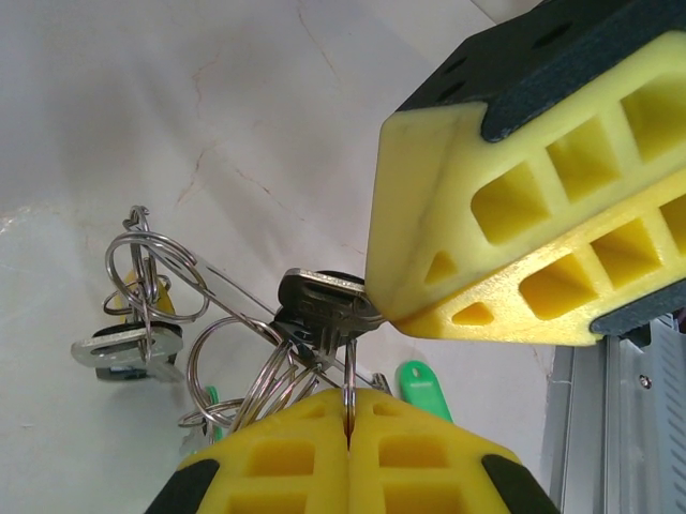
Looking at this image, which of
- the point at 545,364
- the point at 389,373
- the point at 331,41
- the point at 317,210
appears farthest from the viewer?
the point at 331,41

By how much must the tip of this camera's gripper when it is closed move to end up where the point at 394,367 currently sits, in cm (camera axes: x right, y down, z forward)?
(2.2, 1.7, 10.4)

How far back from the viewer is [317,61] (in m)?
0.29

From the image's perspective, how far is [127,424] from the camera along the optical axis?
136 millimetres

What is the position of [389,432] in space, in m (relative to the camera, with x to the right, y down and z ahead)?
(0.008, 0.030, 0.072)

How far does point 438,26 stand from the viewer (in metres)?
0.42

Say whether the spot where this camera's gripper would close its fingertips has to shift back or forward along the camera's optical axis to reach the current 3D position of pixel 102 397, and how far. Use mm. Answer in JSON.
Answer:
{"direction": "forward", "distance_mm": 43}

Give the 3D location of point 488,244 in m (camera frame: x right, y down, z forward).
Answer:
(0.023, -0.002, 0.066)

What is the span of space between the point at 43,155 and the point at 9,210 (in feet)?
0.09

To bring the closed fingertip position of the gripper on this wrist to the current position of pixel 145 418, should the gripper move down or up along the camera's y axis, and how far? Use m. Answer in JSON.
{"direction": "down", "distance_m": 0.019}

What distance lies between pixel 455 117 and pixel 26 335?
147mm

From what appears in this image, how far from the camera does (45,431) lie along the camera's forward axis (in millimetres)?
125

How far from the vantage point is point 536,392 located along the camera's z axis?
0.770 feet

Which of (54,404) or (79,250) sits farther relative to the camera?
(79,250)

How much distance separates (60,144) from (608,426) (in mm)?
320

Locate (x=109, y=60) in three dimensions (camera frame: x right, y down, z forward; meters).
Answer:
(-0.114, -0.096, 0.203)

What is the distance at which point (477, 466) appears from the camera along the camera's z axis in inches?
2.43

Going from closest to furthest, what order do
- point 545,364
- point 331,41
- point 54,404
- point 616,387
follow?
point 54,404 < point 545,364 < point 616,387 < point 331,41

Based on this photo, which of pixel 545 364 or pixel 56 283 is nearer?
pixel 56 283

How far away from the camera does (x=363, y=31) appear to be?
339 mm

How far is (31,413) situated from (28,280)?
1.76 inches

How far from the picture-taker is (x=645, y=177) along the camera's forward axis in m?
0.06

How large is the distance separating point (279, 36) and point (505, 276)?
0.880 ft

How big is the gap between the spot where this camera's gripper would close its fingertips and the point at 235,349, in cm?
8.4

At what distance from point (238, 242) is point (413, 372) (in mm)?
100

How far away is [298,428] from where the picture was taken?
0.242ft

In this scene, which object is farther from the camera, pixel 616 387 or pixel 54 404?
pixel 616 387
